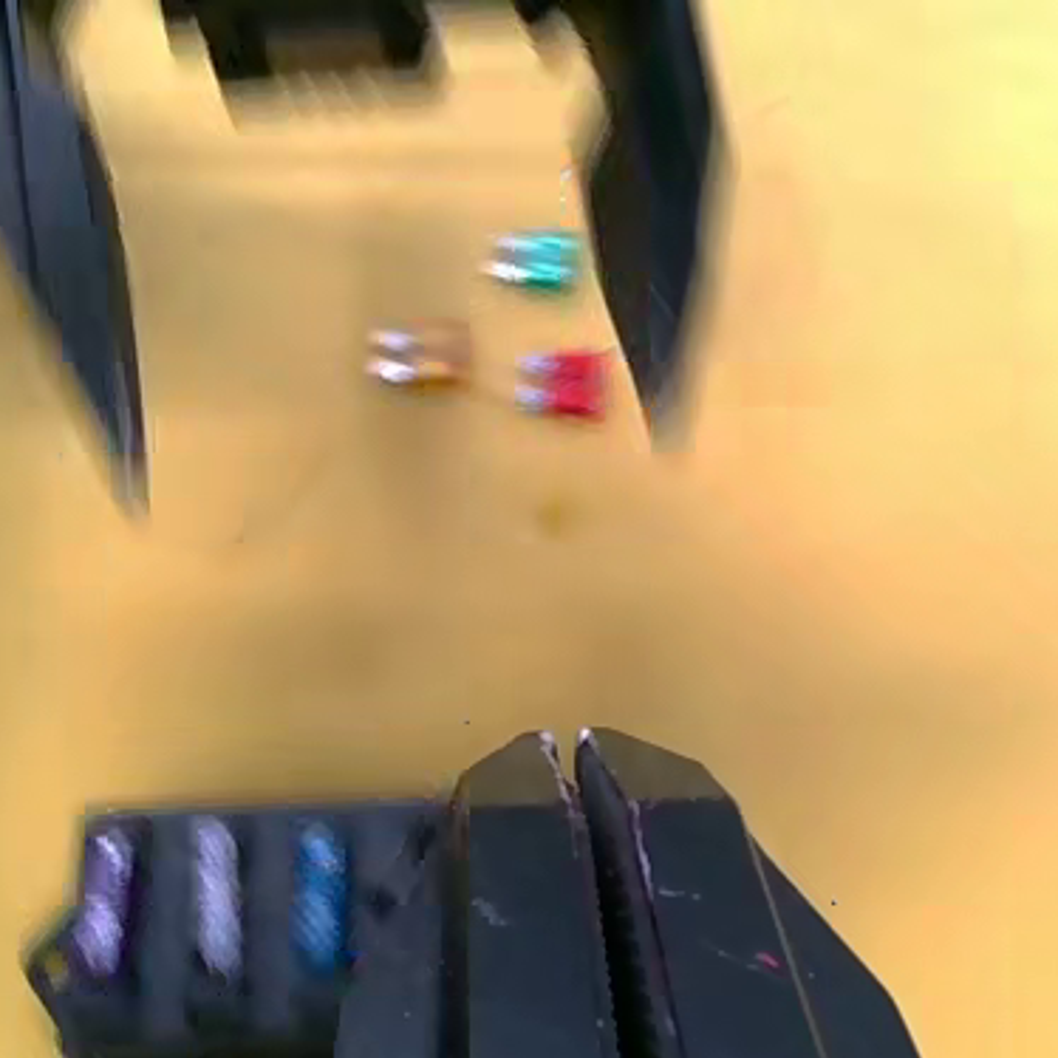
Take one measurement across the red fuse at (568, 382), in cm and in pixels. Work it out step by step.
Physical size ≈ 1.9 cm
Endpoints: (519, 379), (606, 386)
Size in the image = sqrt((606 - 519)^2 + (386 - 379)^2) = 87 px
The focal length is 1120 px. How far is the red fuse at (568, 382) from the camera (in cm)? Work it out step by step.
Depth = focal length * physical size / size in the image = 1120 * 1.9 / 87 = 24.5 cm
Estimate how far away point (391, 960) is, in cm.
6.8
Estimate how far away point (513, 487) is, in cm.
23.1
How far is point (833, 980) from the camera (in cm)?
6.6
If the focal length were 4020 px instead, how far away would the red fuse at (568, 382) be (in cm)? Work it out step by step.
Depth = focal length * physical size / size in the image = 4020 * 1.9 / 87 = 87.8 cm
